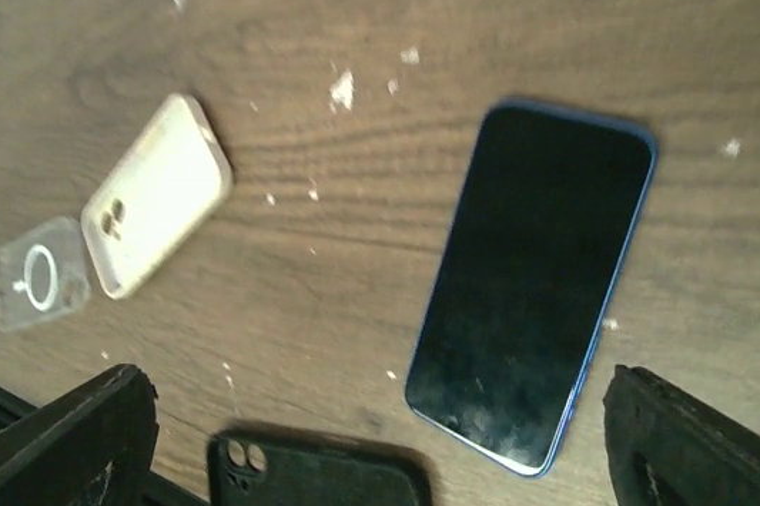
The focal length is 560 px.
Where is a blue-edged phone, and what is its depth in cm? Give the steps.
Location: (559, 177)
Edge pixels: (469, 443), (579, 112)
Span in pixels = sqrt((579 - 469)^2 + (443 - 112)^2) = 349 px
True span ≈ 14.6 cm
Depth = focal length * true span / span in pixels = 560 * 14.6 / 349 = 23.4 cm
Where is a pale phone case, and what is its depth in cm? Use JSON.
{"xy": [168, 181], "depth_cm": 37.6}
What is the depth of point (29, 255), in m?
0.493
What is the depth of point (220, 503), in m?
0.338
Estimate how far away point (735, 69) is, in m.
0.193
